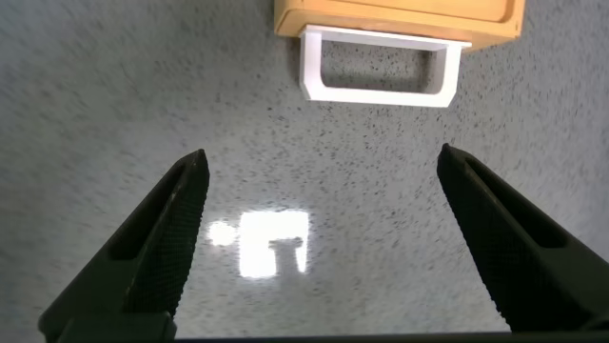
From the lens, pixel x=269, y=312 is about 327 mm away.
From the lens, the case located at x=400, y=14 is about 226 mm away.
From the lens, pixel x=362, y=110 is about 313 mm away.
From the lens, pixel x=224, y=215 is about 301 mm away.
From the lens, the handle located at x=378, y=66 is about 308 mm away.
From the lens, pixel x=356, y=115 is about 313 mm away.
